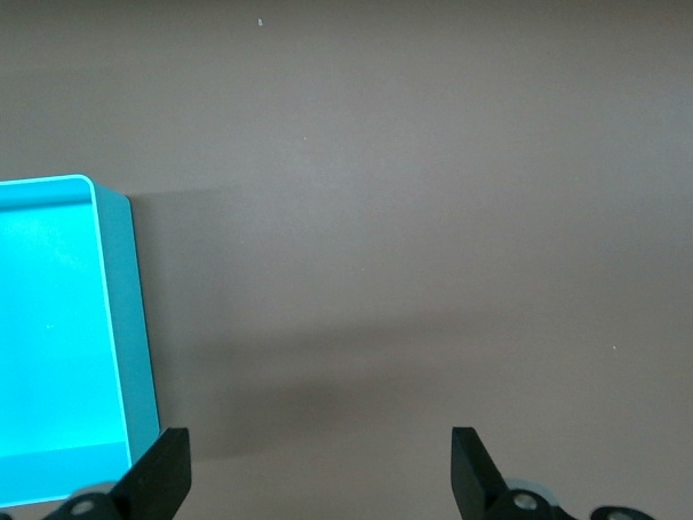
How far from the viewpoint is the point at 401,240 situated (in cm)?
54.6

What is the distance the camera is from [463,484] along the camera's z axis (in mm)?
131

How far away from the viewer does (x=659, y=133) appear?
55.3cm

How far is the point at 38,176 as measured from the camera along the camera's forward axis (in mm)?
521

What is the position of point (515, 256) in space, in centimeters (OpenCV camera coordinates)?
(21.2, -0.4, 55.4)

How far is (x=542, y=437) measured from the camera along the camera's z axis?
57.0cm

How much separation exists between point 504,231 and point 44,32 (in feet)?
1.93

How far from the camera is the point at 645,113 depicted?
0.55m

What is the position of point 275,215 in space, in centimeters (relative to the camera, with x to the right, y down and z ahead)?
(-8.6, -5.4, 53.6)

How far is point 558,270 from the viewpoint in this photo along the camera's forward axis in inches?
21.95

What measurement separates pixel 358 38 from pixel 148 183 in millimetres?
303

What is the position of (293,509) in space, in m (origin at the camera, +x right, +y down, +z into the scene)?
(-0.068, 0.320, 0.560)

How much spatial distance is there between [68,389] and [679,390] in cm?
78.3

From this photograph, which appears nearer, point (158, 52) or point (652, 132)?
point (158, 52)

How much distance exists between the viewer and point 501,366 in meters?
0.56

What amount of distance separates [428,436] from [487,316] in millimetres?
172

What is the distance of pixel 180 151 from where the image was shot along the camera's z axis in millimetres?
526

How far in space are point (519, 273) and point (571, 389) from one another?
169mm

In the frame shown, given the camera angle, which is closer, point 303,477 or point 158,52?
point 158,52

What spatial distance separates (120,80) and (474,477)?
56.6 centimetres
